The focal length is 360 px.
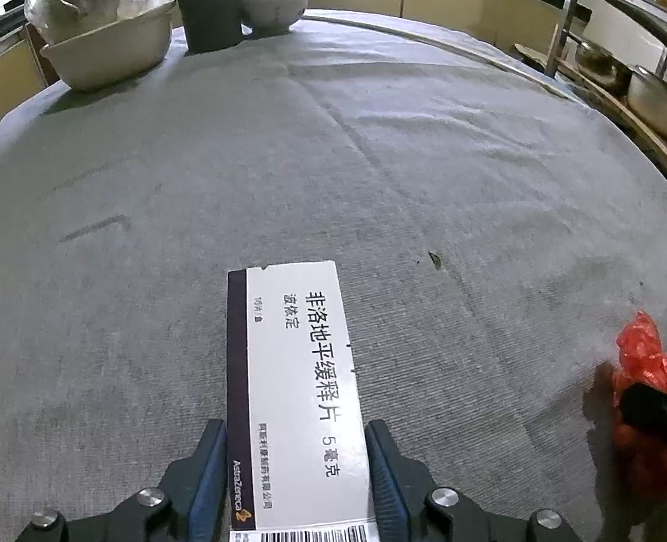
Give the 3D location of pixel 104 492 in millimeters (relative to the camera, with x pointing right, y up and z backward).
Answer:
(-85, -80, -96)

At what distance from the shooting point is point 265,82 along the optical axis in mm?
302

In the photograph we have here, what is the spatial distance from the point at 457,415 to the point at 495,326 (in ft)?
0.160

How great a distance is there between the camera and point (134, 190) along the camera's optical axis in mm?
200

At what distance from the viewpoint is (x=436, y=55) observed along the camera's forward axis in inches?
15.93

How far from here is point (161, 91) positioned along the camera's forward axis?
30.1cm

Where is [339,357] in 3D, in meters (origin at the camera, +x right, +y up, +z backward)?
(0.002, -0.030, -0.123)

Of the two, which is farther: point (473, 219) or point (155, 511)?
point (473, 219)

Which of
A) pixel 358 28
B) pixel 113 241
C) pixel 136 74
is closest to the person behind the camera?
pixel 113 241

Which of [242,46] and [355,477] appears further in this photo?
[242,46]

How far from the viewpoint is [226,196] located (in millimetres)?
197

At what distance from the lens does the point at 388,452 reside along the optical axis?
0.317 ft

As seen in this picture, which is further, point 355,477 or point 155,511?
point 355,477

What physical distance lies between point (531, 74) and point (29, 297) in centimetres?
64.0

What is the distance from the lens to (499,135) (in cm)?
27.2

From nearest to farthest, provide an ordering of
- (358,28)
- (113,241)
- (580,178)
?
(113,241), (580,178), (358,28)

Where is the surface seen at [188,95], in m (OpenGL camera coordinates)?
(-0.126, 0.169, -0.289)

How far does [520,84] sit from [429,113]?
0.759 feet

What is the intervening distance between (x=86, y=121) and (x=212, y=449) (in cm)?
34.1

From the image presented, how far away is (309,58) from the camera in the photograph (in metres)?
0.353

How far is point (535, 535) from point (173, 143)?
28.4 centimetres

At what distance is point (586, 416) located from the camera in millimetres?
130

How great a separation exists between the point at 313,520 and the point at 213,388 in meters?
0.064
